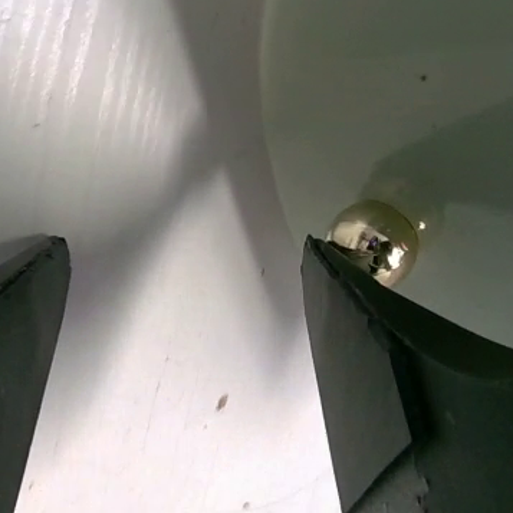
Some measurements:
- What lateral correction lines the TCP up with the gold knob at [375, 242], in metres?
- Maybe 0.045 m right.
